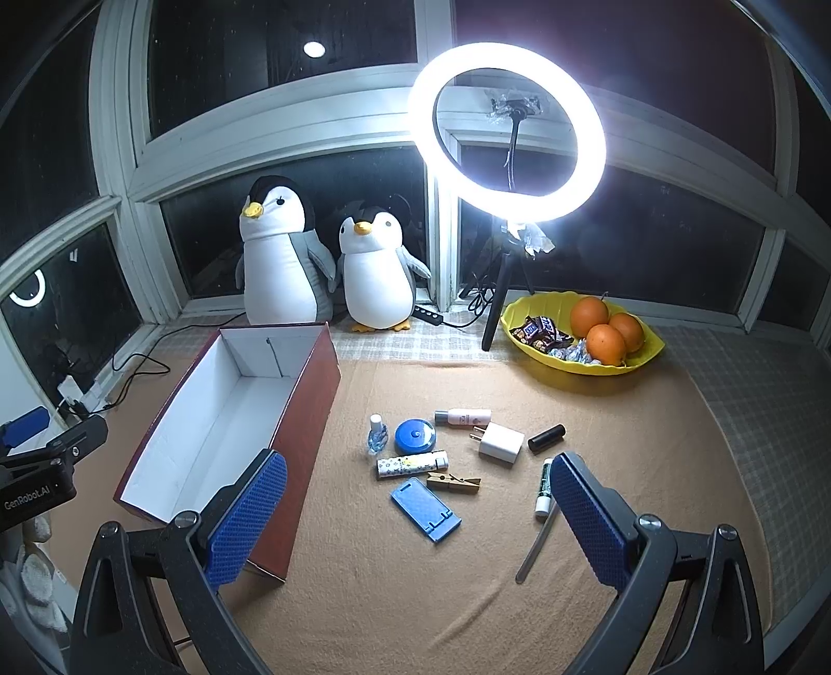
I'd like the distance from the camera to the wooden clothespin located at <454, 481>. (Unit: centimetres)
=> 33.1 centimetres.
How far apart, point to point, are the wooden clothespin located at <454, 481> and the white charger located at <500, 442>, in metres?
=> 0.071 metres.
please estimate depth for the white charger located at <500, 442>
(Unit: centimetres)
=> 35.5 centimetres.
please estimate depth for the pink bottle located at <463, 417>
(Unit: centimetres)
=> 39.5 centimetres.
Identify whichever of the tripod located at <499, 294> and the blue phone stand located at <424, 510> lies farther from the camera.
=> The tripod.
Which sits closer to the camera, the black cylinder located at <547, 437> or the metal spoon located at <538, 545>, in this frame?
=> The metal spoon.
